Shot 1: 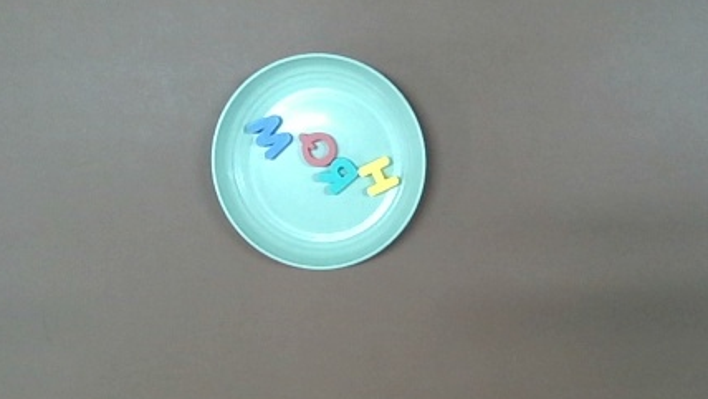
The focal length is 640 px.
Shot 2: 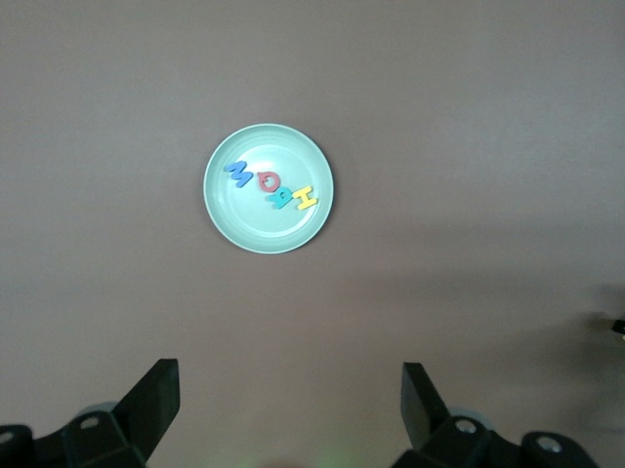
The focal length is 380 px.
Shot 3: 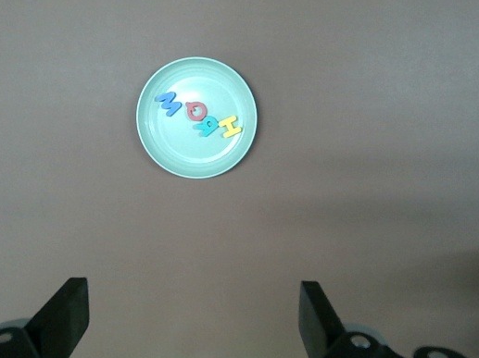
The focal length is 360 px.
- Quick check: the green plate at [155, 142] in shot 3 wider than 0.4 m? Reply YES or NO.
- NO
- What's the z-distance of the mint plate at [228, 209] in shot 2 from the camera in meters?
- roughly 0.603 m
